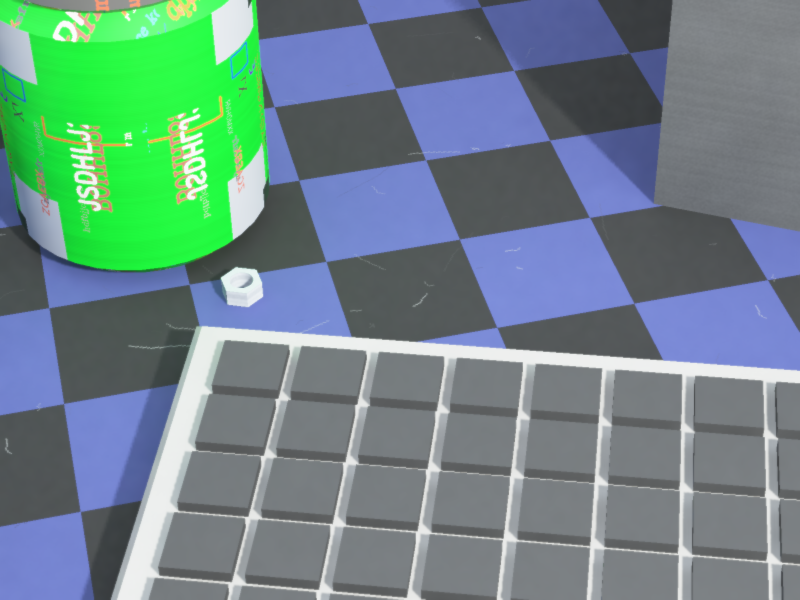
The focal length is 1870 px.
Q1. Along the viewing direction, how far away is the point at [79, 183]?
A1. Roughly 47.6 cm

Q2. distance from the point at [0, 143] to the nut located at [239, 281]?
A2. Roughly 10.0 cm

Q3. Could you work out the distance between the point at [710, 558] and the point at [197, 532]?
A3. Roughly 11.1 cm

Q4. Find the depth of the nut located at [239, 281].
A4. Roughly 49.5 cm

